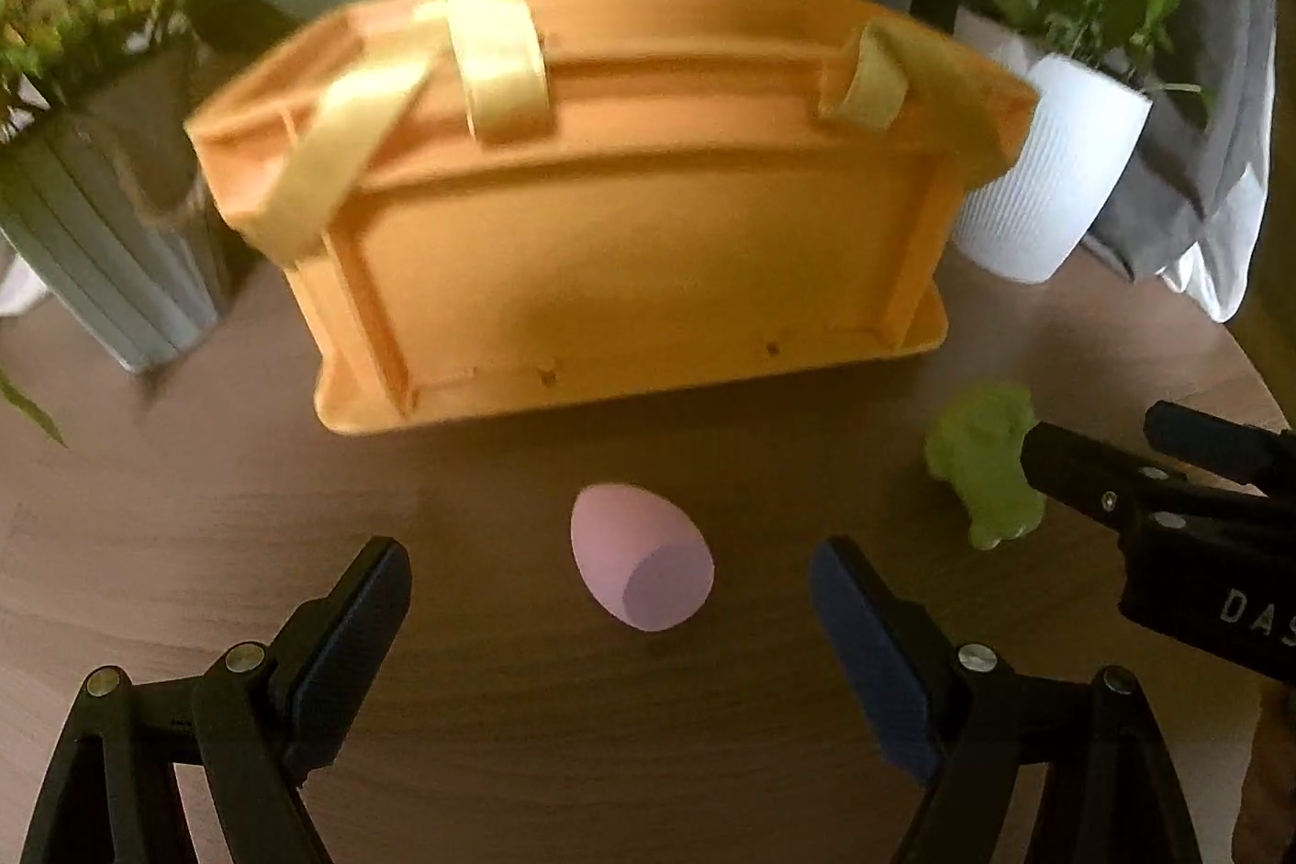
Input: Give the pixel coordinates of the pink egg-shaped sponge.
Output: [643, 567]
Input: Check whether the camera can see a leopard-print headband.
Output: no
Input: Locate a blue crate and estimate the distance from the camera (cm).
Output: The camera can't see the blue crate from here.
